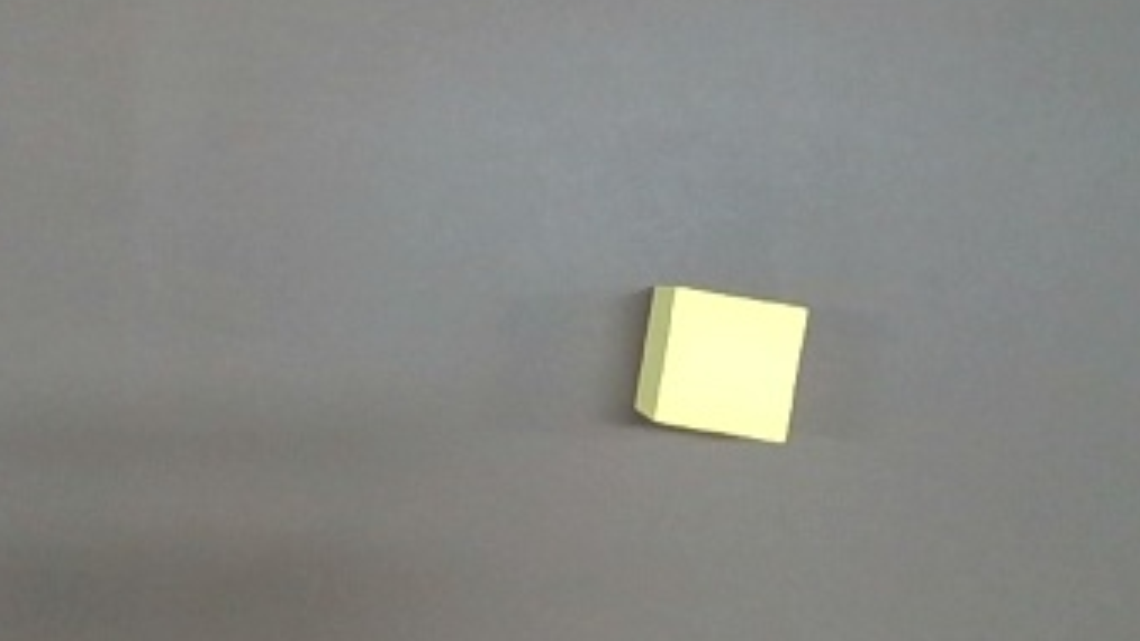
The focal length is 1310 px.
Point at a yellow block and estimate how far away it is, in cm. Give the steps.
Location: (720, 355)
Opposite edges: (646, 351), (796, 376)
Apparent size = √((796 - 646)² + (376 - 351)²) = 152 px
Actual size ≈ 6.7 cm
Depth = focal length · actual size / apparent size = 1310 · 6.7 / 152 = 57.7 cm
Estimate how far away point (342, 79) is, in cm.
65.1
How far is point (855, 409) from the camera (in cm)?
64.3
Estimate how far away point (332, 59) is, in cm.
65.1
